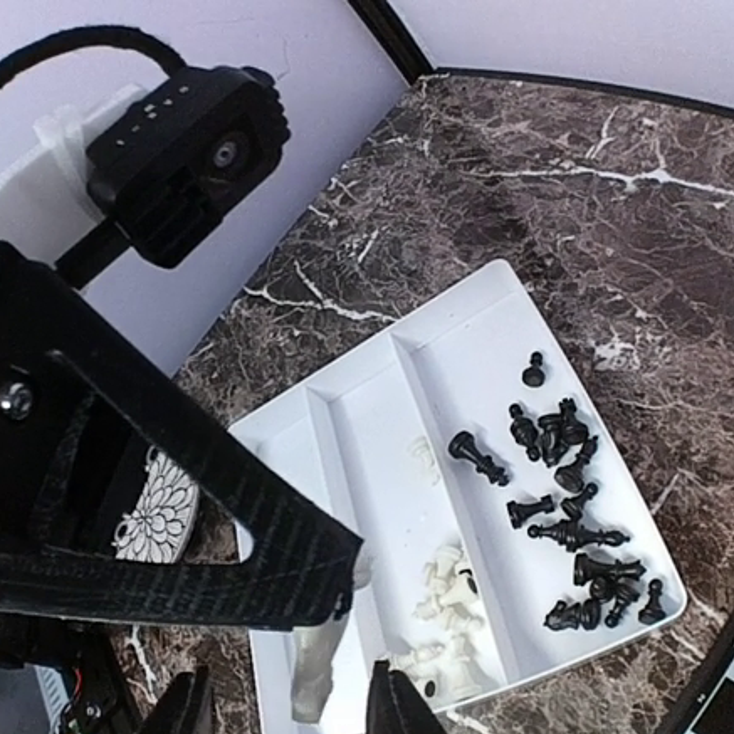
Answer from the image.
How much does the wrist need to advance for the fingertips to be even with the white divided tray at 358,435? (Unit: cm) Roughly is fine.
32 cm more.

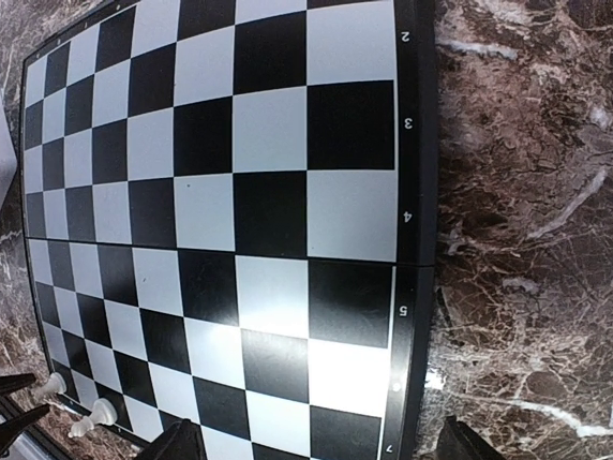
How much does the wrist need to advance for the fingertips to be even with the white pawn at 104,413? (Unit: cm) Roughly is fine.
7 cm more.

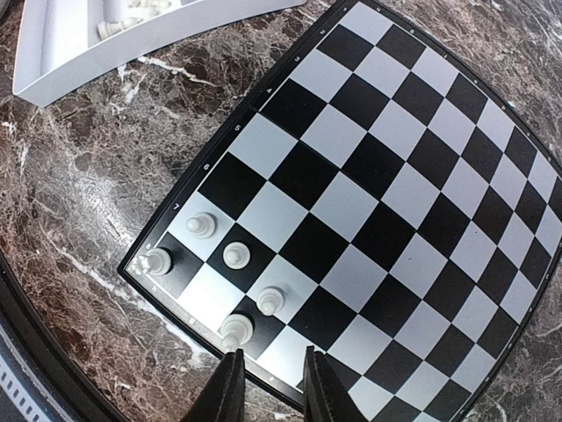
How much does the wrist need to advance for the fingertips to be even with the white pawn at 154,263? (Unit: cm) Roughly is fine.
8 cm more.

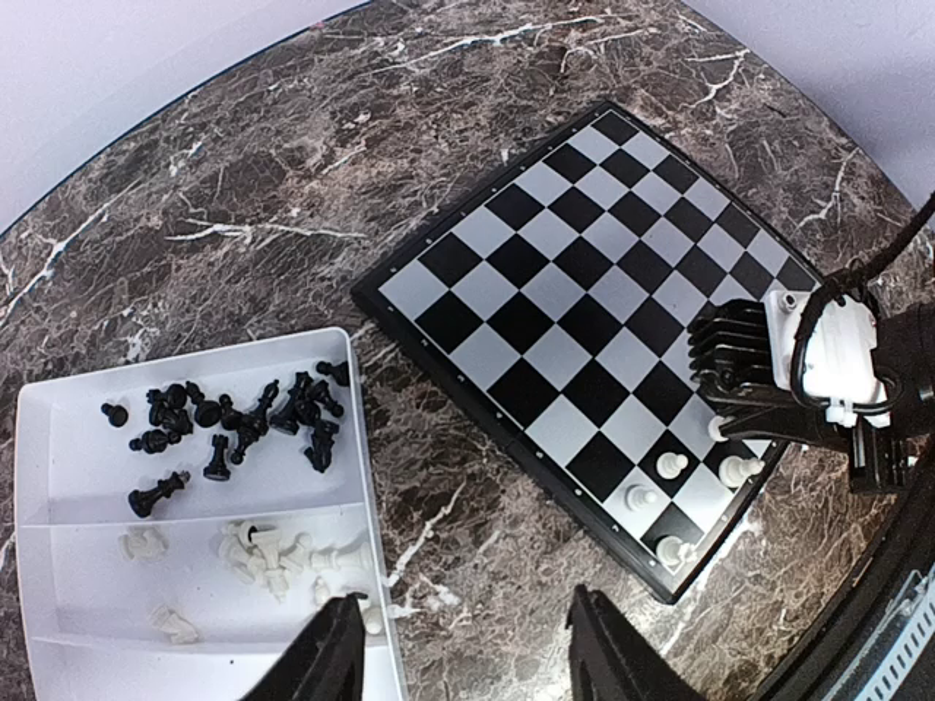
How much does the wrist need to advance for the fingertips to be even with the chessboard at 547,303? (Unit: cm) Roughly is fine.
24 cm more.

